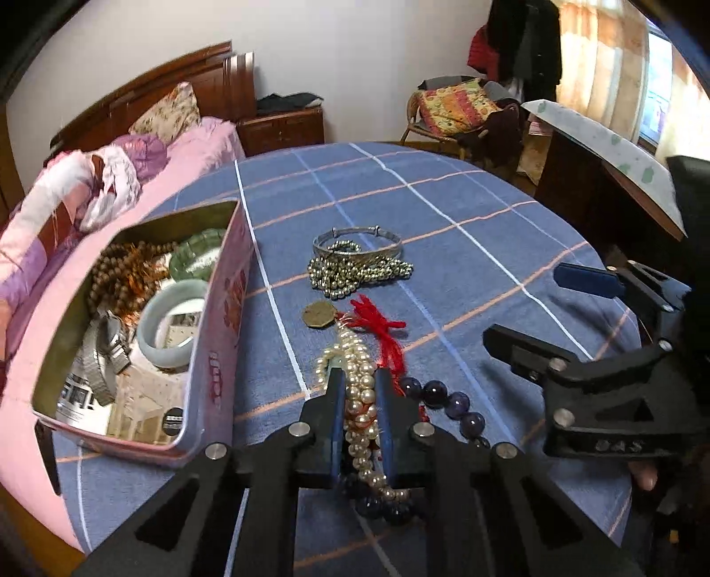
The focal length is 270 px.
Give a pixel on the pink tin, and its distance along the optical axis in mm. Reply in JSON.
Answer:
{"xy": [222, 311], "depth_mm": 145}

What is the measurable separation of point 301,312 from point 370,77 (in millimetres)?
2131

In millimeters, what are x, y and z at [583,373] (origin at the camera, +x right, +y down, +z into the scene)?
(85, 25, 75)

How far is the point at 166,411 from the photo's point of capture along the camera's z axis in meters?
0.127

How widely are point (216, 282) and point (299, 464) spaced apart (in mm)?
115

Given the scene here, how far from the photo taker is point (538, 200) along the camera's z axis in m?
1.039

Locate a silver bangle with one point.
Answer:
(357, 238)

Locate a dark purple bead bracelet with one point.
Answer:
(444, 395)

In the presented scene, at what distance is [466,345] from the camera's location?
16.5 cm

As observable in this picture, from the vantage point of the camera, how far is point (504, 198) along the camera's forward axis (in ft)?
0.926

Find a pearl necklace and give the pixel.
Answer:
(351, 351)

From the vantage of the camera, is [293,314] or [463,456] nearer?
[463,456]

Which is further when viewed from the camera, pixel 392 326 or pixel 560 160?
pixel 560 160

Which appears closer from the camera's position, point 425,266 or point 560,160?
point 425,266

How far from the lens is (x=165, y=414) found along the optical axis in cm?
12.5

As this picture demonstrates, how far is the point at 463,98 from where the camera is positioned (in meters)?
1.060

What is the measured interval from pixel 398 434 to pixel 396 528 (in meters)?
0.069

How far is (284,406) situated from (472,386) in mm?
109

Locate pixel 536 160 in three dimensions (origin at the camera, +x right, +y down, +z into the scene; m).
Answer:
(1.440, -1.176, 1.615)

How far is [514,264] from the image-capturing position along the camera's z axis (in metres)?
0.212

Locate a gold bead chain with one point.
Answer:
[360, 271]

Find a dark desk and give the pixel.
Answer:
(599, 187)

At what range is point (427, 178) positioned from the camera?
30.9cm
